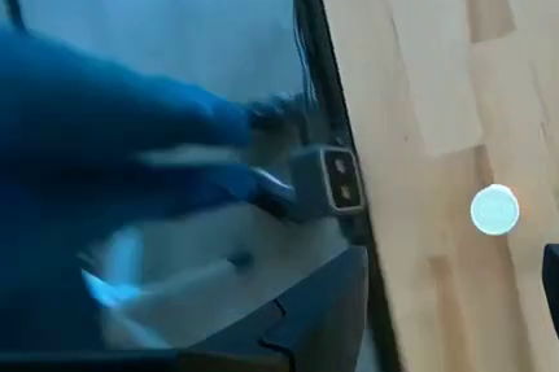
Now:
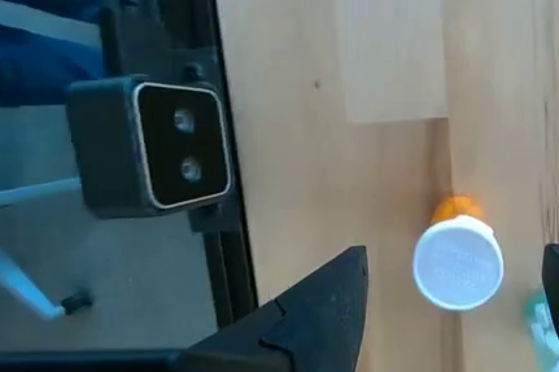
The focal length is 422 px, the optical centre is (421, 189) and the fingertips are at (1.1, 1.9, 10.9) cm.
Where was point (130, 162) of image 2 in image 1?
[322, 189]
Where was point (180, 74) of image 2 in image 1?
[332, 144]
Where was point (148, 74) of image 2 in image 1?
[322, 144]
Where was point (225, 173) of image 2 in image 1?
[359, 194]
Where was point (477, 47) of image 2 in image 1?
[496, 101]
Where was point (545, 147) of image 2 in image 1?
[547, 150]
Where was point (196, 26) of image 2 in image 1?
[334, 118]
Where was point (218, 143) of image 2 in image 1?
[355, 178]
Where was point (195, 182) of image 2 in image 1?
[347, 199]
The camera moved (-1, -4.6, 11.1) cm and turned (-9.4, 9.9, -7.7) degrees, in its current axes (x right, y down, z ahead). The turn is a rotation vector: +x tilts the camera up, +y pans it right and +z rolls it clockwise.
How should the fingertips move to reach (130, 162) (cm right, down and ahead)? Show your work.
In image 1: (322, 189)
Lens distortion: small
Corrected for the turn = (322, 189) rotated by (9.4, -9.9, 7.7) degrees = (244, 98)
Parallax in x = 244 − 130 = 114 px
Pixels from centre = 244 − 421 = -177 px
Depth = (focal length × move right − pixels from centre × move ahead) / parallax = (422 × (-1) − (-177) × 11.1) / 114 = (-422 − (-1964.7)) / 114 = 1542.7 / 114 = 13.5 cm
Right of the camera = (x − centre x) × depth / focal length = (130 − 421) × 13.5 / 422 = -9.3 cm
Down from the camera = (y − centre y) × depth / focal length = (162 − 189) × 13.5 / 422 = -0.9 cm
From the fingertips = (right, down, depth) − fingertips = (-9.3, -0.9, 13.5) − (1.1, 1.9, 10.9) = (-10.4, -2.8, 2.6) cm
Between the fingers? no
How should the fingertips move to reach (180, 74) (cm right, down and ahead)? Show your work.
In image 1: (332, 144)
Lens distortion: small
Corrected for the turn = (332, 144) rotated by (9.4, -9.9, 7.7) degrees = (260, 50)
Parallax in x = 260 − 180 = 80 px
Pixels from centre = 260 − 421 = -161 px
Depth = (focal length × move right − pixels from centre × move ahead) / parallax = (422 × (-1) − (-161) × 11.1) / 80 = (-422 − (-1787.1)) / 80 = 1365.1 / 80 = 17.1 cm
Right of the camera = (x − centre x) × depth / focal length = (180 − 421) × 17.1 / 422 = -9.8 cm
Down from the camera = (y − centre y) × depth / focal length = (74 − 189) × 17.1 / 422 = -4.7 cm
From the fingertips = (right, down, depth) − fingertips = (-9.8, -4.7, 17.1) − (1.1, 1.9, 10.9) = (-10.9, -6.6, 6.2) cm
Between the fingers? no
